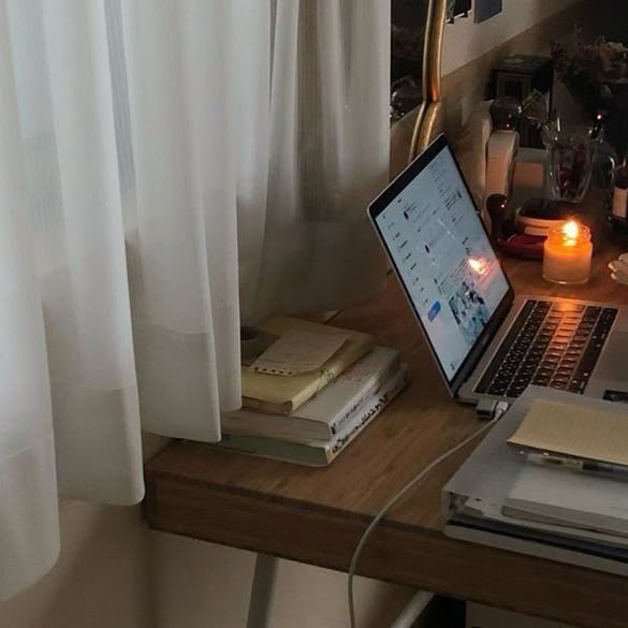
What is the maximum extent of the book with cream cover at (x=319, y=447)?
A: 0.19 m B: 0.09 m

A

Tell me which of the laptop at (x=510, y=322) and the book with cream cover at (x=319, y=447) is more distant from the lens.
A: the laptop B: the book with cream cover

A

